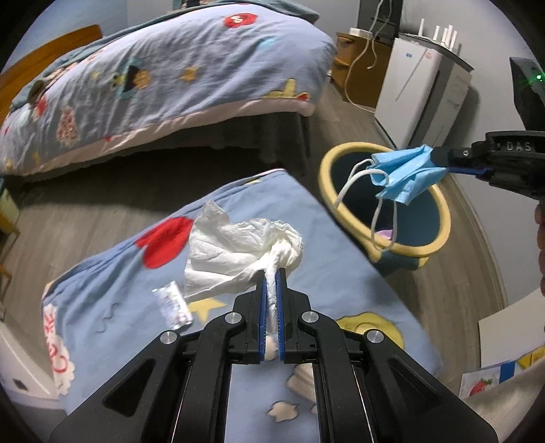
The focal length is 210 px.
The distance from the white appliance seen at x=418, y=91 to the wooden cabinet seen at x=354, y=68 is 61.0 cm.
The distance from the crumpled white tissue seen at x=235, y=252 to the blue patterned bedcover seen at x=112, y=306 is 22.0 cm.
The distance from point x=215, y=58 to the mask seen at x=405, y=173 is 41.8 cm.
